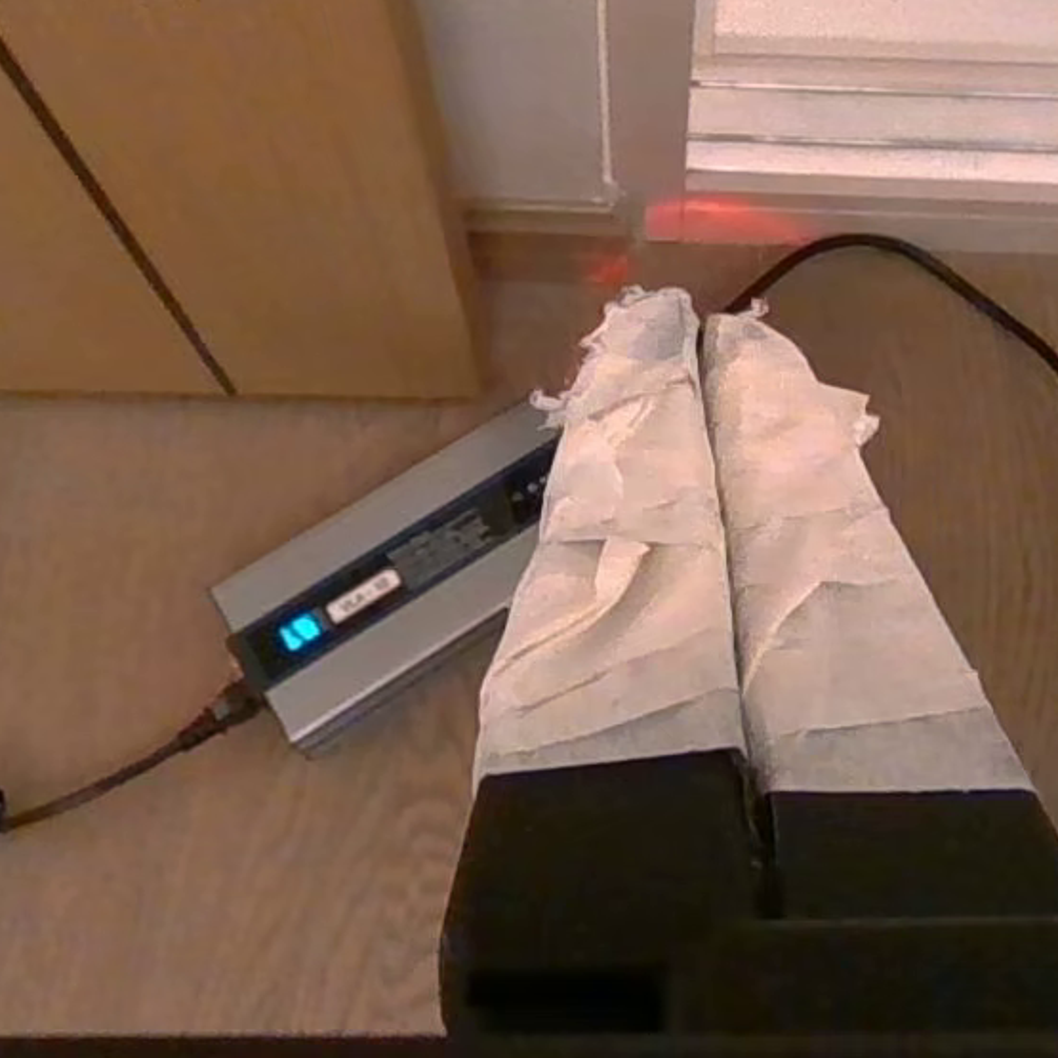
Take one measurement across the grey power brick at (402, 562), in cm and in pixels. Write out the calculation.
True size: about 10.0 cm
Opposite edges: (363, 498), (453, 644)
Apparent size = sqrt((453 - 363)^2 + (644 - 498)^2) = 172 px
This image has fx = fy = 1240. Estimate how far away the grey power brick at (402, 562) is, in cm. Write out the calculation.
Distance = focal length * true size / apparent size = 1240 * 10.0 / 172 = 72.1 cm
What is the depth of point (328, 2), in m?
0.470
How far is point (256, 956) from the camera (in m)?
0.669
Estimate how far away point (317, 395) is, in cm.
78.4
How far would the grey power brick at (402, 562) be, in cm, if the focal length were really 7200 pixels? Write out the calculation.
Distance = focal length * true size / apparent size = 7200 * 10.0 / 172 = 418.6 cm
